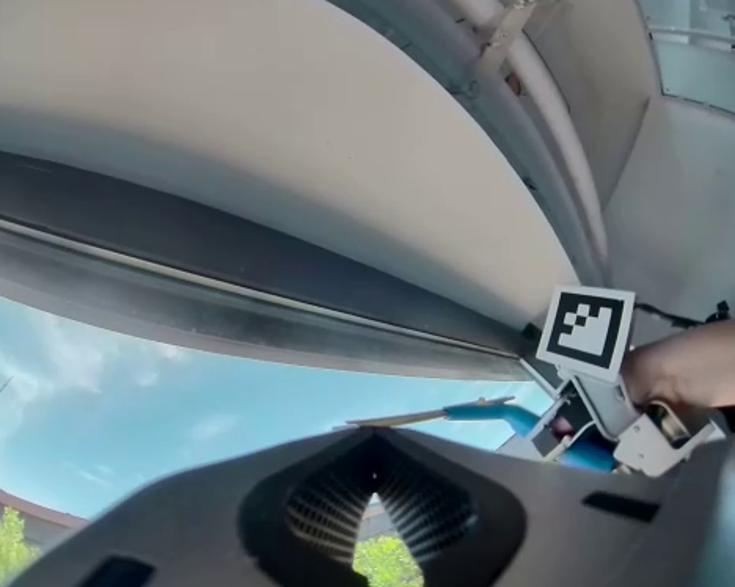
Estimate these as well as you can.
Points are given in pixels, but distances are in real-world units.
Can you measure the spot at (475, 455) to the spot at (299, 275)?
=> 30.6 centimeters
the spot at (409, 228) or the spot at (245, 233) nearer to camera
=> the spot at (245, 233)
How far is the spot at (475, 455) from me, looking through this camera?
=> 6.9 centimeters
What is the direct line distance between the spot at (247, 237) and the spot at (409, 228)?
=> 24.7 centimeters
